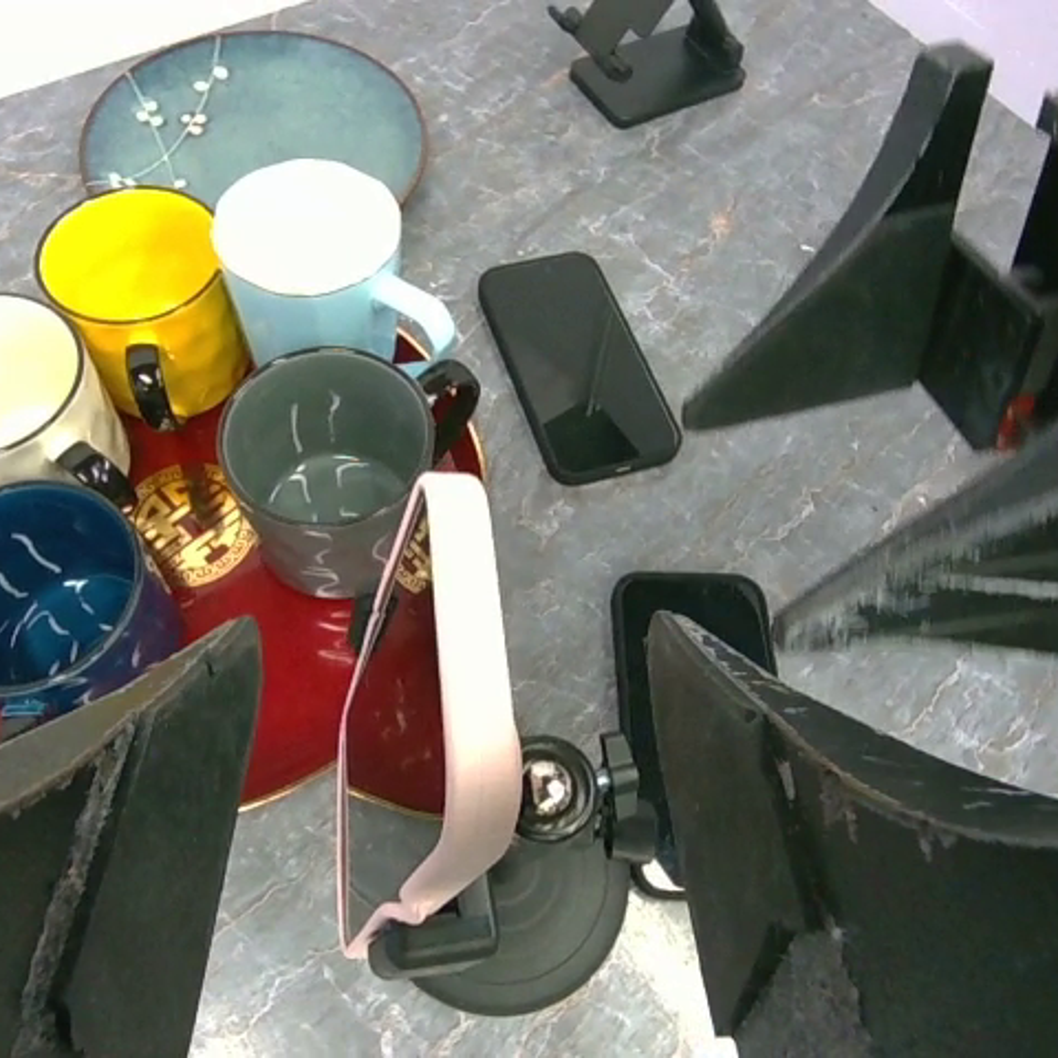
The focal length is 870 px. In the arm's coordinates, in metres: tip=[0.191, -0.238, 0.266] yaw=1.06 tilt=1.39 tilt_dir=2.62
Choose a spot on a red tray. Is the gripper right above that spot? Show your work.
Red tray: at (214, 571)
Where the gripper would land: (454, 640)
Error right in the picture ~ -0.105 m
Error up in the picture ~ 0.134 m
Picture right, in the arm's axes = (cos(yaw), sin(yaw)) = (cos(1.06), sin(1.06)) = (0.489, 0.872)
Picture up, in the arm's axes = (-sin(yaw), cos(yaw)) = (-0.872, 0.489)
Move = error right * picture right + error up * picture up = -0.105 * (0.489, 0.872) + 0.134 * (-0.872, 0.489) = (-0.168, -0.026) m
New position = tip + move = (0.191, -0.238) + (-0.168, -0.026) = (0.023, -0.264) m
Distance to move = sqrt((-0.168)**2 + (-0.026)**2) = 0.170 m
Lined up (within 0.02 m)? 0.170 >= 0.02, so no
